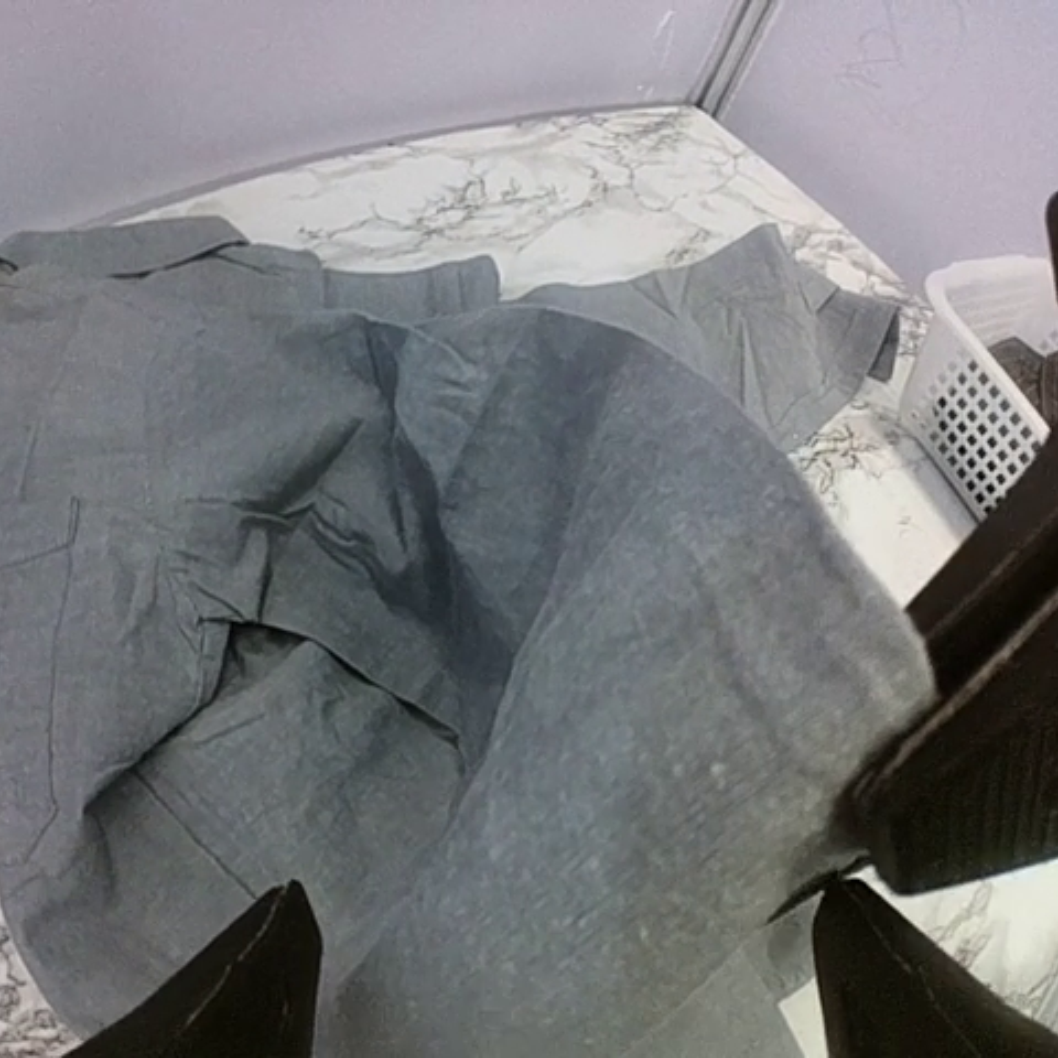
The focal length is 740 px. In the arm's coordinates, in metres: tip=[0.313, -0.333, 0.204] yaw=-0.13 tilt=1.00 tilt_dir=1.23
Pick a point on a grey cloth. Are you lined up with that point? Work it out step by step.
Grey cloth: pixel (446, 618)
Spot straight below the gripper: (420, 937)
Gap right in the picture ≈ 0.001 m
Gap up in the picture ≈ 0.120 m
Picture right, in the arm's axes = (cos(yaw), sin(yaw)) = (cos(-0.13), sin(-0.13)) = (0.992, -0.130)
Picture up, in the arm's axes = (-sin(yaw), cos(yaw)) = (0.130, 0.992)
Move = gap right × picture right + gap up × picture up = 0.001 × (0.992, -0.130) + 0.120 × (0.130, 0.992) = (0.017, 0.119) m
New position = tip + move = (0.313, -0.333) + (0.017, 0.119) = (0.330, -0.214) m
Length of the move = √(0.017² + 0.119²) = 0.120 m
Lined up (within 0.02 m)? 0.120 ≥ 0.02, so no
